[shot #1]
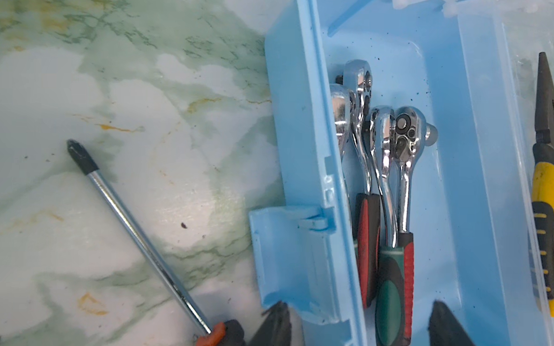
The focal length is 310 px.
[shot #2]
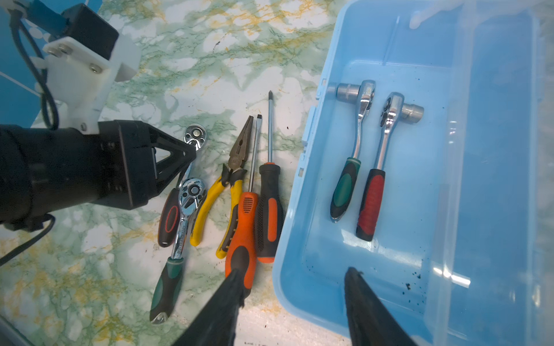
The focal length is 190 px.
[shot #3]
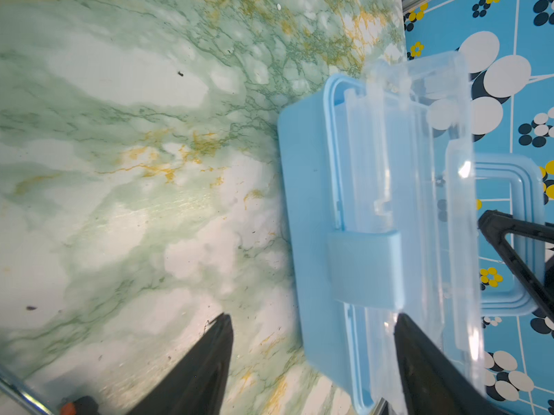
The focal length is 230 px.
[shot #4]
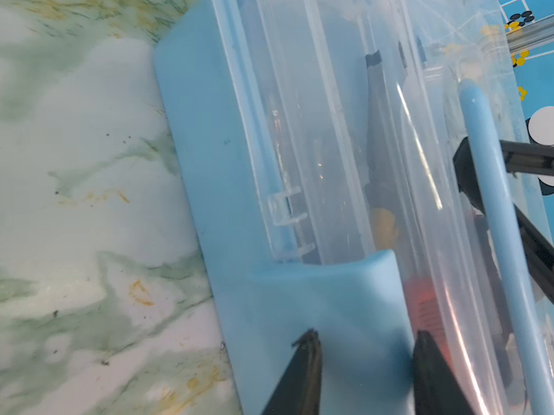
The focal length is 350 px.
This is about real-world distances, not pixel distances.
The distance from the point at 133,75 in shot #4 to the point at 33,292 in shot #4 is 8.6 centimetres.
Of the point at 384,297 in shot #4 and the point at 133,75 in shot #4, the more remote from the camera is the point at 133,75 in shot #4.
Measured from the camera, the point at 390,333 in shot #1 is 17.9 centimetres away.
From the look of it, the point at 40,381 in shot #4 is 15.0 centimetres from the camera.
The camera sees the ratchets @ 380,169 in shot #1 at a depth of 19.7 centimetres.
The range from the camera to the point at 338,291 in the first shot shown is 12.3 centimetres.
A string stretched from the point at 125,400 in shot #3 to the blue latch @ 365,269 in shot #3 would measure 16.7 centimetres.
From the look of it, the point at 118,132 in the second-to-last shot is 15.9 centimetres from the camera.
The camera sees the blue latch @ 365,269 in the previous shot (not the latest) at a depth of 15.3 centimetres.
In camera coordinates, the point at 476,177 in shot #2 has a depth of 19.3 centimetres.
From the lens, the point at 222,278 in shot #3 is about 20.3 centimetres away.
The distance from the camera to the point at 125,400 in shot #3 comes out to 16.6 centimetres.
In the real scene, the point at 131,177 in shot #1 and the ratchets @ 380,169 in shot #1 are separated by 13.6 centimetres, point to point.
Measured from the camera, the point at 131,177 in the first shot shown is 16.9 centimetres away.
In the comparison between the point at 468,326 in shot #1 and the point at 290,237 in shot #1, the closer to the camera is the point at 290,237 in shot #1.
